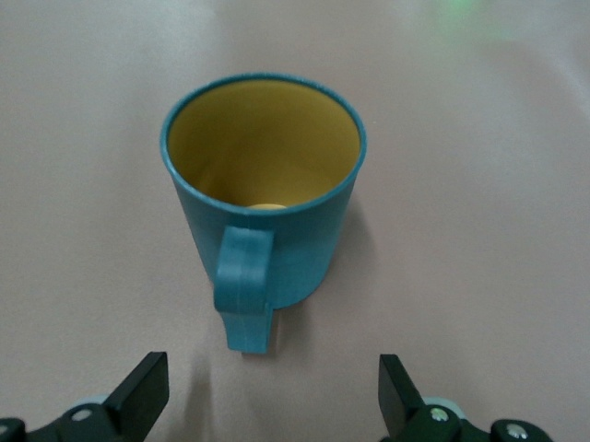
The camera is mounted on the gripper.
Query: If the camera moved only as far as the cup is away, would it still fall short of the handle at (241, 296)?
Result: no
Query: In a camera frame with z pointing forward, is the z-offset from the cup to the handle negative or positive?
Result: negative
